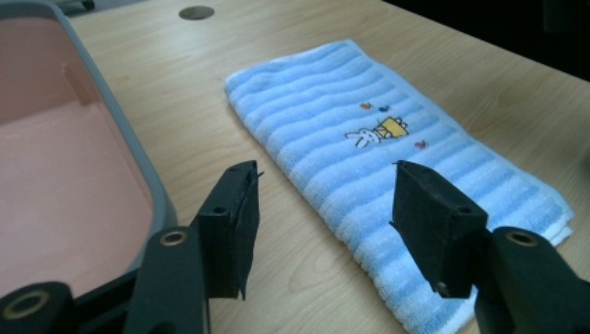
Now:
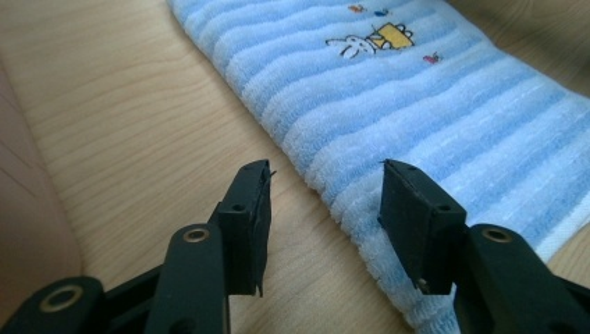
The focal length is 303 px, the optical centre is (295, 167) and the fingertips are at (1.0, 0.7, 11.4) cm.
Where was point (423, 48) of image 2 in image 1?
[415, 136]
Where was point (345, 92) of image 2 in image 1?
[360, 174]
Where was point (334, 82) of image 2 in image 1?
[352, 167]
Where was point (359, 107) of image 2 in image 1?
[370, 185]
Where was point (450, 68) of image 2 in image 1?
[433, 153]
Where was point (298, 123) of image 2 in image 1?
[330, 197]
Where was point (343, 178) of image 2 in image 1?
[361, 234]
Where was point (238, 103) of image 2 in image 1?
[285, 179]
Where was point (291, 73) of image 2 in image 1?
[323, 161]
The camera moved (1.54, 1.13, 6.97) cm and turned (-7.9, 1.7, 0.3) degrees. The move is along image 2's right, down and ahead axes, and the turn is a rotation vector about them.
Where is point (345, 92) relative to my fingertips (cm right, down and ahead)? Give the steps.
Same point in image 1: (360, 174)
Lens distortion: small
Corrected for the turn = (360, 174) rotated by (7.9, -1.7, -0.3) degrees = (351, 132)
Shift in y = 132 - 92 = 40 px
Pixels from centre = 132 - 167 = -35 px
Depth = (focal length · move down - pixels from centre · move ahead) / shift = (303 · 1.13 - (-35) · 6.97) / 40 = (342.39 - (-243.95)) / 40 = 586.34 / 40 = 14.7 cm
Right of the camera = (x - centre x) · depth / focal length = (345 - 295) · 14.7 / 303 = 2.4 cm
Down from the camera = (y - centre y) · depth / focal length = (92 - 167) · 14.7 / 303 = -3.6 cm
Offset = (right, down, depth) - fingertips = (2.4, -3.6, 14.7) - (1.0, 0.7, 11.4) = (1.4, -4.3, 3.3) cm
Between the fingers? no
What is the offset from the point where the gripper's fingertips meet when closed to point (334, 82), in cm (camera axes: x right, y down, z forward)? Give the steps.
Same point in image 1: (352, 167)
Lens distortion: small
Corrected for the turn = (352, 167) rotated by (7.9, -1.7, -0.3) degrees = (343, 125)
Shift in y = 125 - 82 = 43 px
Pixels from centre = 125 - 167 = -42 px
Depth = (focal length · move down - pixels from centre · move ahead) / shift = (303 · 1.13 - (-42) · 6.97) / 43 = (342.39 - (-292.74)) / 43 = 635.13 / 43 = 14.8 cm
Right of the camera = (x - centre x) · depth / focal length = (334 - 295) · 14.8 / 303 = 1.9 cm
Down from the camera = (y - centre y) · depth / focal length = (82 - 167) · 14.8 / 303 = -4.2 cm
Offset = (right, down, depth) - fingertips = (1.9, -4.2, 14.8) - (1.0, 0.7, 11.4) = (0.9, -4.9, 3.4) cm
Between the fingers? no
